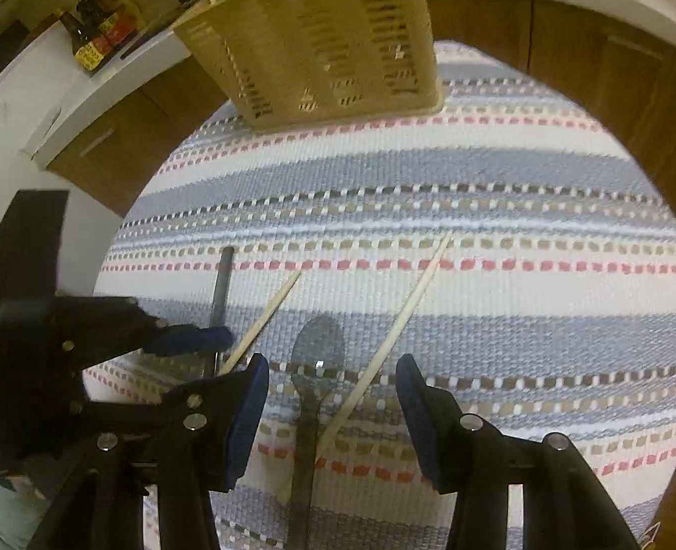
Prompt: Quick one: the spot at (276, 267) nearer the lens than the spot at (209, 230)?
Response: yes

Prompt: Depth check: is the spot at (523, 354) in front of the spot at (190, 162) from the camera's point of view?
Response: yes

Prompt: Camera distance of the spot at (299, 112)? Round it. Spell it out.
Response: twenty-four centimetres

Prompt: How far does the camera sit from the spot at (563, 143)? Round it. Spell it out.
Response: eighteen centimetres

Prompt: Please tell me the depth of the spot at (577, 210) as seen from the camera. Round it. Spell it out.
Response: sixteen centimetres

Prompt: How far are the spot at (523, 354) and the spot at (209, 230) from each other? Round it. Spell it out.
Response: twenty-six centimetres

